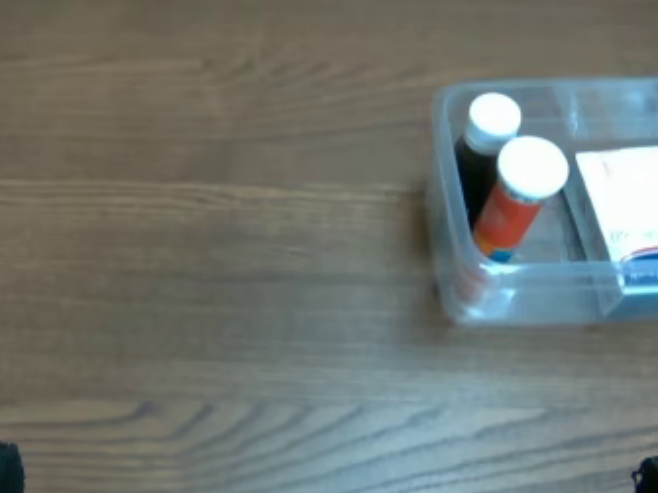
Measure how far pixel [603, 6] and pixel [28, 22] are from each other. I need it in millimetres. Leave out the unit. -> 503
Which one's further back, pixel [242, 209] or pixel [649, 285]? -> pixel [242, 209]
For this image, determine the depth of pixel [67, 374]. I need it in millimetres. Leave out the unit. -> 392
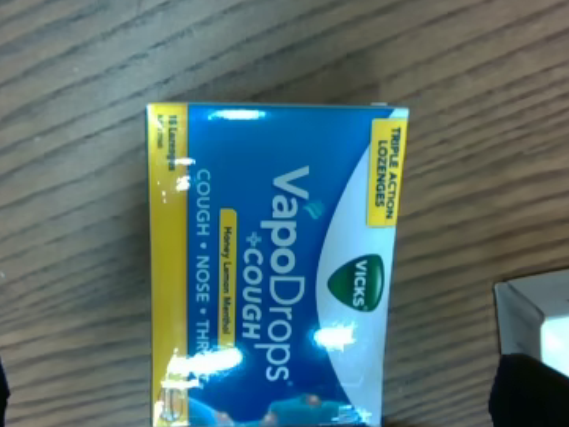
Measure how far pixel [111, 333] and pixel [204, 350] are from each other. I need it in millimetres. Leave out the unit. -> 48
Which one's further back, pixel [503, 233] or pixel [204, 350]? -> pixel [503, 233]
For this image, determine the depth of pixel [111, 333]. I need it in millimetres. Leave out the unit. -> 195
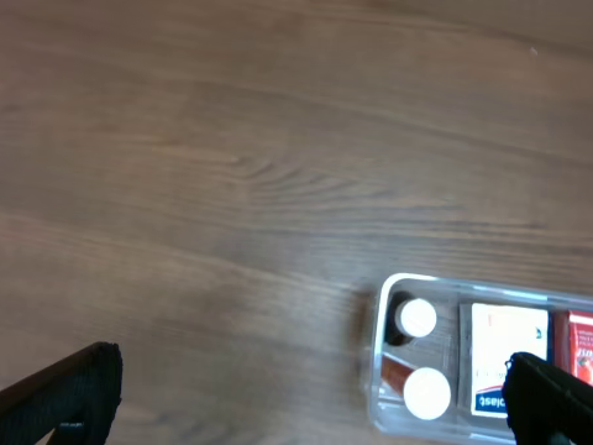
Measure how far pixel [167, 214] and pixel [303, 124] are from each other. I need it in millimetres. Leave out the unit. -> 188
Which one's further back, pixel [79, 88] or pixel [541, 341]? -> pixel [79, 88]
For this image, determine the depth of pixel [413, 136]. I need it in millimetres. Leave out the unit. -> 483
